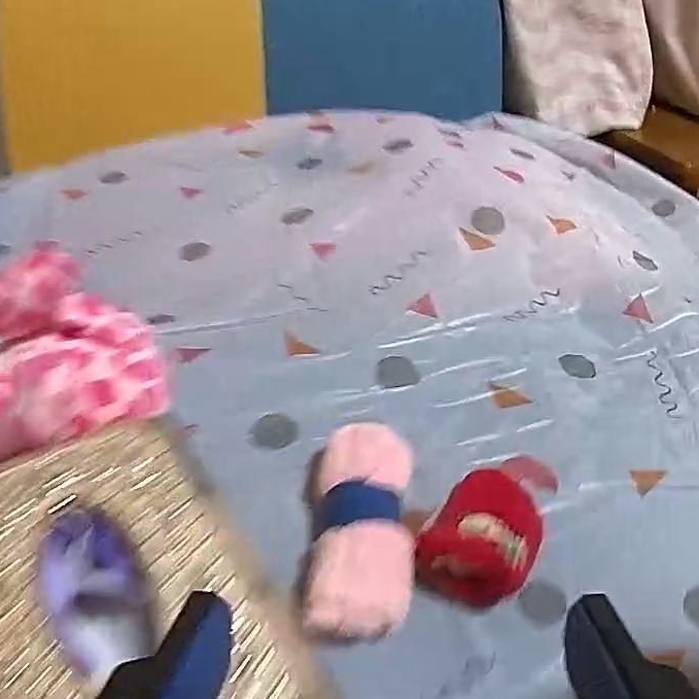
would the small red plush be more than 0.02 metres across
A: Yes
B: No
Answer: A
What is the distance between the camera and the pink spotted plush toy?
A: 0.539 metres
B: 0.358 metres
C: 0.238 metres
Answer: C
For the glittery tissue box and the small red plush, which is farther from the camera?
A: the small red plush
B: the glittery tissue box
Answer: A
